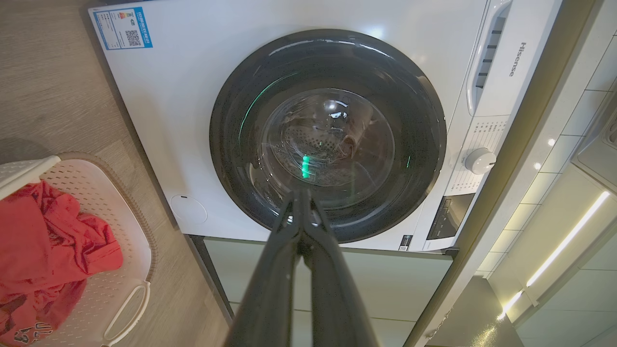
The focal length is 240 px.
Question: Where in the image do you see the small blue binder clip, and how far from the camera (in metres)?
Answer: No small blue binder clip in view, so I can't say.

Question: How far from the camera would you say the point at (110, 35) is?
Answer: 0.437 m

